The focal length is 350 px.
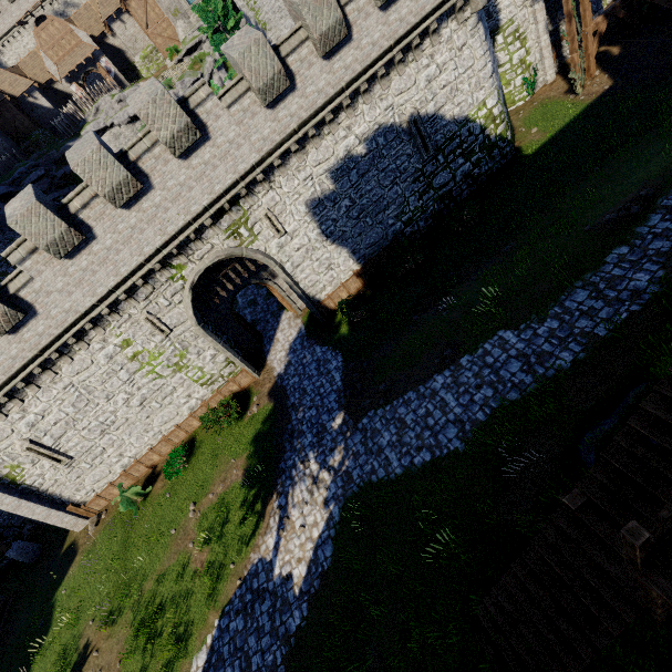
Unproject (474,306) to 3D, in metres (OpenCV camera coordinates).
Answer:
(5.31, -1.13, 13.51)

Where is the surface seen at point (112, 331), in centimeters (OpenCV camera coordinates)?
(-1036, -18, 1663)

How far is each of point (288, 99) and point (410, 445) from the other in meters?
14.4

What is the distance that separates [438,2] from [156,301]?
58.5 feet

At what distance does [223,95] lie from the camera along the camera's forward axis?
13922 millimetres

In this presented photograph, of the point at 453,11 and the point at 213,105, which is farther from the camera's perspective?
the point at 453,11

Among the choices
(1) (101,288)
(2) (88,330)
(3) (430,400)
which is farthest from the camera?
(2) (88,330)

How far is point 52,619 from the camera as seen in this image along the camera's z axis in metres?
16.7

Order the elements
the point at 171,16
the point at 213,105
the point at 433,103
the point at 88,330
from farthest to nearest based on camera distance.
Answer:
the point at 171,16
the point at 433,103
the point at 88,330
the point at 213,105

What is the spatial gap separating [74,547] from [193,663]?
12.4 m

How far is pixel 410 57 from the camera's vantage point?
16146 mm

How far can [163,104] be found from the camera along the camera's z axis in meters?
12.9

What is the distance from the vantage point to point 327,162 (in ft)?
55.2

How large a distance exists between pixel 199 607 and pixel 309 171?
60.5 feet

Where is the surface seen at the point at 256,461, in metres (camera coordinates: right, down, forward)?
(-3.52, 5.56, 15.63)

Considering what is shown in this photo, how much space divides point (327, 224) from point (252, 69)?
270 inches

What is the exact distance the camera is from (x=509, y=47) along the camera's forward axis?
71.5 ft

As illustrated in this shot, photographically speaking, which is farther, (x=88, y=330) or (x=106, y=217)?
(x=88, y=330)

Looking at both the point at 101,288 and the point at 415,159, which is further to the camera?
the point at 415,159

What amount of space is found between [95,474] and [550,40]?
37483 millimetres

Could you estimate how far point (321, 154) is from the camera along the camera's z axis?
1657 cm

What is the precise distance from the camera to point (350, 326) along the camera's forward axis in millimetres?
18692

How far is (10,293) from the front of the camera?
46.2 ft
